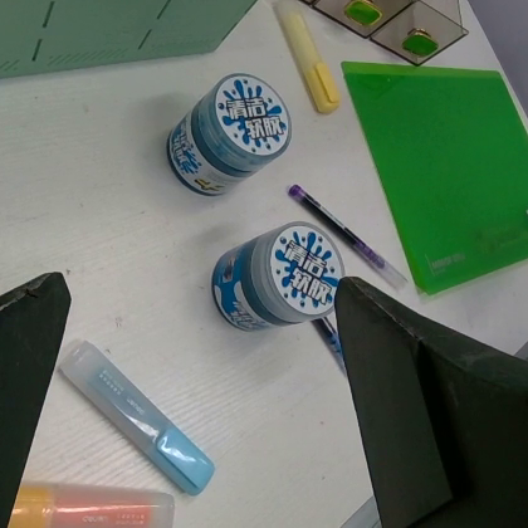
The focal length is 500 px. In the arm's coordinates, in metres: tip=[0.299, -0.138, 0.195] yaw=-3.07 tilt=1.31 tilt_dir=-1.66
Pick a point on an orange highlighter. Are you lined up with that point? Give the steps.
Orange highlighter: at (45, 506)
Going straight down, the gripper lands at: (61, 355)
Offset right in the image ≈ -0.002 m
Offset up in the image ≈ -0.079 m
Image right, in the arm's axes = (cos(yaw), sin(yaw)) = (cos(-3.07), sin(-3.07)) = (-0.997, -0.072)
Image up, in the arm's axes = (-sin(yaw), cos(yaw)) = (0.072, -0.997)
Move = offset right · image right + offset up · image up = -0.002 · (-0.997, -0.072) + (-0.079) · (0.072, -0.997) = (-0.004, 0.079) m
New position = tip + move = (0.299, -0.138) + (-0.004, 0.079) = (0.295, -0.059) m
Distance to move = √((-0.004)² + 0.079²) = 0.079 m
Lined up (within 0.02 m)? 0.079 ≥ 0.02, so no
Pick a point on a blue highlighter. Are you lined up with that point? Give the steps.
Blue highlighter: at (91, 371)
Going straight down, the gripper lands at: (61, 355)
Offset right in the image ≈ 0.017 m
Offset up in the image ≈ -0.009 m
Image right, in the arm's axes = (cos(yaw), sin(yaw)) = (cos(-3.07), sin(-3.07)) = (-0.997, -0.072)
Image up, in the arm's axes = (-sin(yaw), cos(yaw)) = (0.072, -0.997)
Move = offset right · image right + offset up · image up = 0.017 · (-0.997, -0.072) + (-0.009) · (0.072, -0.997) = (-0.018, 0.008) m
New position = tip + move = (0.299, -0.138) + (-0.018, 0.008) = (0.281, -0.130) m
Distance to move = √((-0.018)² + 0.008²) = 0.01970 m
Lined up (within 0.02 m)? 0.01970 < 0.02, so yes
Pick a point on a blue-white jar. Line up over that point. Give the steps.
Blue-white jar: at (278, 279)
Going straight down, the gripper lands at: (61, 355)
Offset right in the image ≈ 0.109 m
Offset up in the image ≈ 0.044 m
Image right, in the arm's axes = (cos(yaw), sin(yaw)) = (cos(-3.07), sin(-3.07)) = (-0.997, -0.072)
Image up, in the arm's axes = (-sin(yaw), cos(yaw)) = (0.072, -0.997)
Move = offset right · image right + offset up · image up = 0.109 · (-0.997, -0.072) + 0.044 · (0.072, -0.997) = (-0.106, -0.052) m
New position = tip + move = (0.299, -0.138) + (-0.106, -0.052) = (0.193, -0.190) m
Distance to move = √((-0.106)² + (-0.052)²) = 0.118 m
Lined up already (within 0.02 m)? 0.118 ≥ 0.02, so no
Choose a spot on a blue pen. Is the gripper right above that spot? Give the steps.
Blue pen: at (324, 332)
Going straight down, the gripper lands at: (61, 355)
Offset right in the image ≈ 0.203 m
Offset up in the image ≈ 0.031 m
Image right, in the arm's axes = (cos(yaw), sin(yaw)) = (cos(-3.07), sin(-3.07)) = (-0.997, -0.072)
Image up, in the arm's axes = (-sin(yaw), cos(yaw)) = (0.072, -0.997)
Move = offset right · image right + offset up · image up = 0.203 · (-0.997, -0.072) + 0.031 · (0.072, -0.997) = (-0.200, -0.046) m
New position = tip + move = (0.299, -0.138) + (-0.200, -0.046) = (0.099, -0.184) m
Distance to move = √((-0.200)² + (-0.046)²) = 0.205 m
Lined up (within 0.02 m)? 0.205 ≥ 0.02, so no
